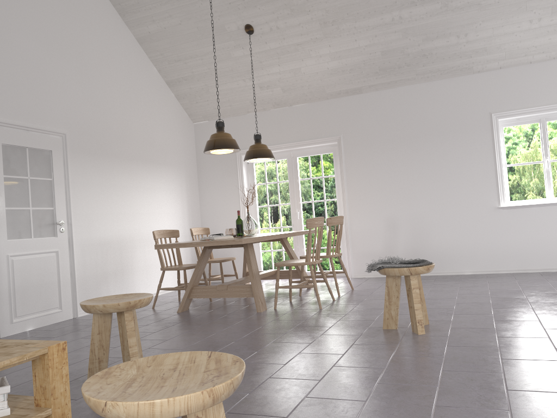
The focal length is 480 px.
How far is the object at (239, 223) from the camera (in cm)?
549.2
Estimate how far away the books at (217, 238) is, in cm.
504.6
